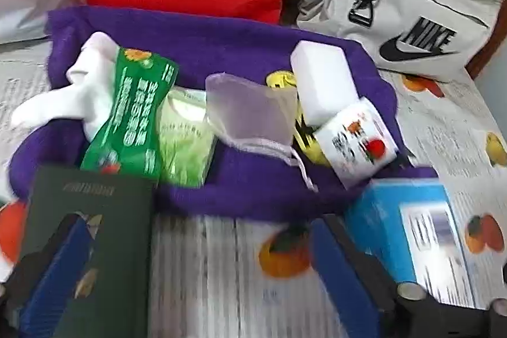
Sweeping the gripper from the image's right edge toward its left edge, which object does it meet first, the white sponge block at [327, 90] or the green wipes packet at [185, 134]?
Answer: the white sponge block
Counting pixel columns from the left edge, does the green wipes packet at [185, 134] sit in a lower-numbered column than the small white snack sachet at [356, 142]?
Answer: yes
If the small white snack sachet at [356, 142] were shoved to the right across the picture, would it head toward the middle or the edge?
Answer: the edge
